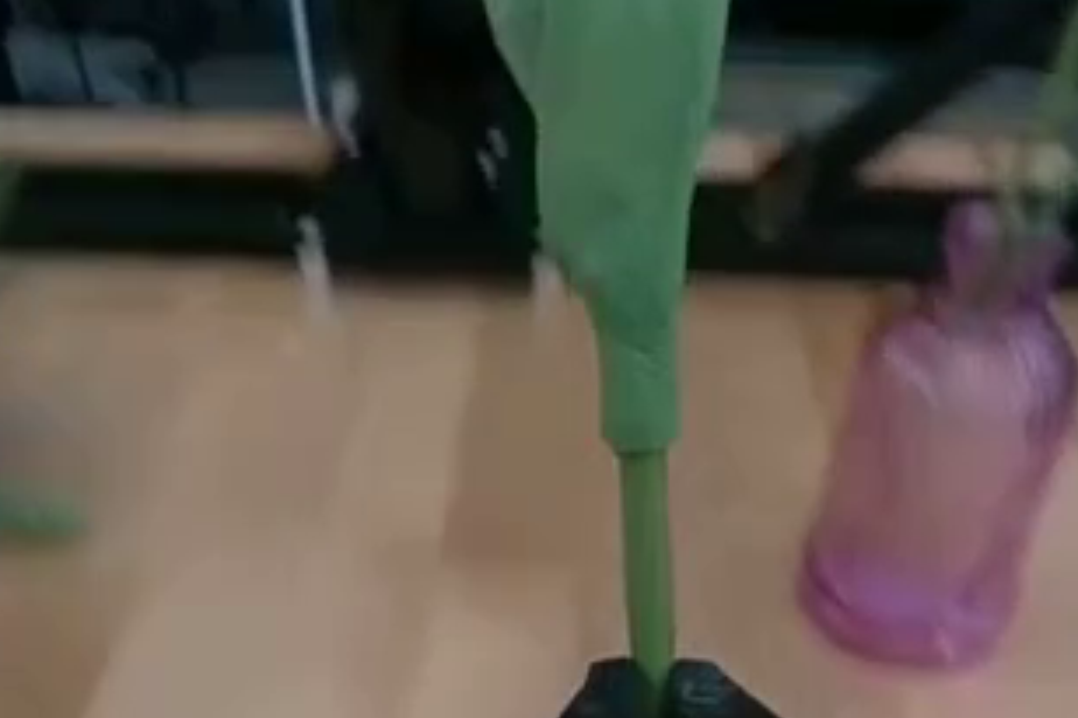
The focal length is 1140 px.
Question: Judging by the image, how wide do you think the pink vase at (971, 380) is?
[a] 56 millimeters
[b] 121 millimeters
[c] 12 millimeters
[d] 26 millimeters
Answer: a

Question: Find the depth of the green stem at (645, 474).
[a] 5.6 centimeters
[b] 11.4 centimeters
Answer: b

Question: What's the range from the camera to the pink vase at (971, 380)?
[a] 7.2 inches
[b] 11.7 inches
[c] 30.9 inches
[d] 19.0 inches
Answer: b

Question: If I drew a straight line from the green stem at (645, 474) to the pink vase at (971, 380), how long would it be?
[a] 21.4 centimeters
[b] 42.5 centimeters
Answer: a

